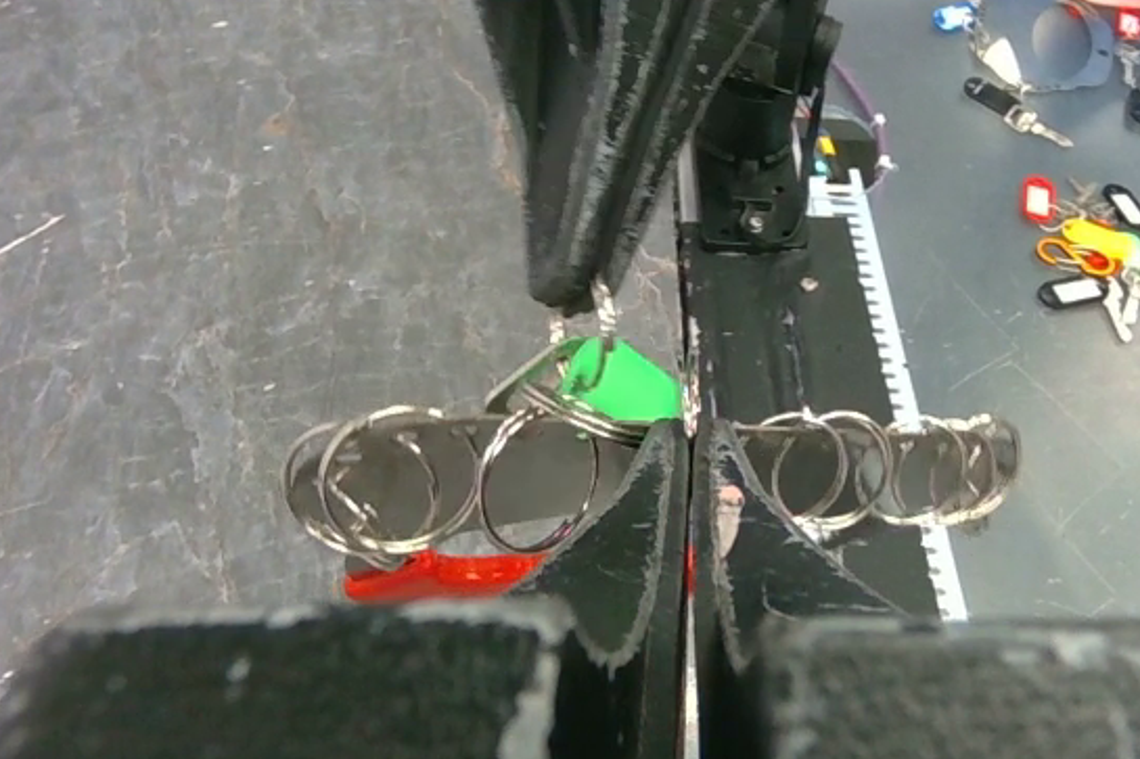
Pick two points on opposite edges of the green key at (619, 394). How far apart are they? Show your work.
Actual size ≈ 1.3 cm
Edges: (608, 417), (641, 354)
Size in pixels = sqrt((641 - 608)^2 + (417 - 354)^2) = 71 px
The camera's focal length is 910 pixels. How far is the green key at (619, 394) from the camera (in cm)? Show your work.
Depth = focal length * actual size / size in pixels = 910 * 1.3 / 71 = 16.7 cm
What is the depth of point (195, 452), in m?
0.452
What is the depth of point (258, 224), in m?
0.547
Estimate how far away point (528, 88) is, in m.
0.160
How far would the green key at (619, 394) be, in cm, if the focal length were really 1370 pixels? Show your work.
Depth = focal length * actual size / size in pixels = 1370 * 1.3 / 71 = 25.1 cm
